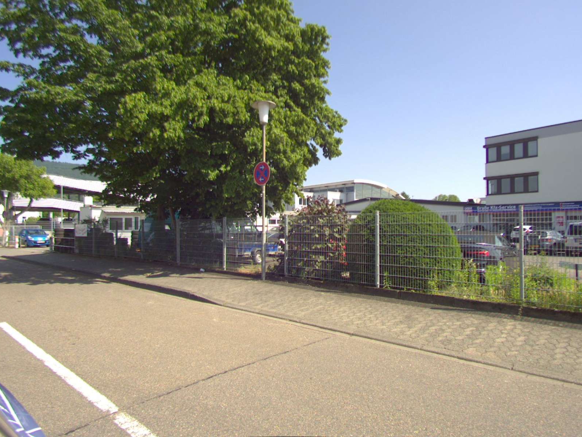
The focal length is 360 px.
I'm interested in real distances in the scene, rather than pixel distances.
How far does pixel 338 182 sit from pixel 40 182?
51387 mm

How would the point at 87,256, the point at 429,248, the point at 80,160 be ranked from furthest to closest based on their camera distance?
1. the point at 87,256
2. the point at 80,160
3. the point at 429,248

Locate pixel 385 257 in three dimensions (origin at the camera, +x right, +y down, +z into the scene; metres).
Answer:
(1.95, 0.78, 7.48)

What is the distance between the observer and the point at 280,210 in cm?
973

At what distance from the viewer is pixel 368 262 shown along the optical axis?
769cm

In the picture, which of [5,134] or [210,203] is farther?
[210,203]

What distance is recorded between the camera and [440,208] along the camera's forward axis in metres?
7.68

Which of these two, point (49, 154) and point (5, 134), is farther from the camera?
point (49, 154)

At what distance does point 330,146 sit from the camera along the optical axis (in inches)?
576

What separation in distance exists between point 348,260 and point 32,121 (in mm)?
9789

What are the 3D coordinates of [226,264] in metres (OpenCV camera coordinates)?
(-1.84, 1.29, 10.40)

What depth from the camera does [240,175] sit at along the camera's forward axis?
10.5 m

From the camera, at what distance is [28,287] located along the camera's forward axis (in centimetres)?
792

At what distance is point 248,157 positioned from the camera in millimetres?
10639

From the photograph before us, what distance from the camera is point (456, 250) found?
7449 millimetres

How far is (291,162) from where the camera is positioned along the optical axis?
34.5ft

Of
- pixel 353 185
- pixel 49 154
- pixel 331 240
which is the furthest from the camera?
pixel 353 185

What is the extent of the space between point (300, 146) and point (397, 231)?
239 inches

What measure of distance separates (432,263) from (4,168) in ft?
154

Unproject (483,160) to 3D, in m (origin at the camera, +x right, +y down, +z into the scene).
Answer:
(21.07, -6.16, 39.63)

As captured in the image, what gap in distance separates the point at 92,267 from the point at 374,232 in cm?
930

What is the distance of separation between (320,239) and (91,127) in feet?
27.7

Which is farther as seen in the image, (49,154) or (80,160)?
(80,160)
